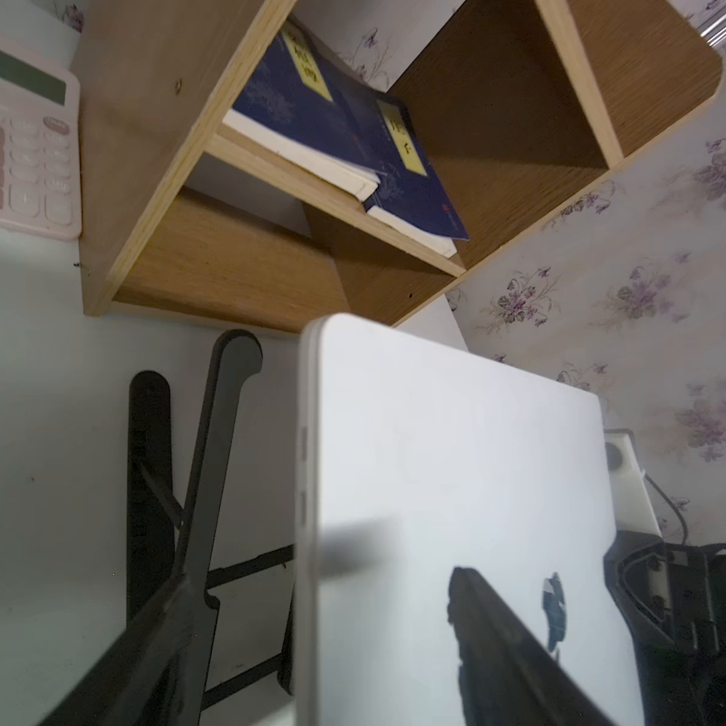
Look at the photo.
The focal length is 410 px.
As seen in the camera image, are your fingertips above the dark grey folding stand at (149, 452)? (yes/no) no
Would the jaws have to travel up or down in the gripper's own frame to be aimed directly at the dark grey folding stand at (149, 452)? down
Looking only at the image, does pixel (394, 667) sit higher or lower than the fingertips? lower
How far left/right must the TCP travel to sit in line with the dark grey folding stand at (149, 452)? 12.8 cm left
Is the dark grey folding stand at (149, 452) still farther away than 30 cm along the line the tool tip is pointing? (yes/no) no
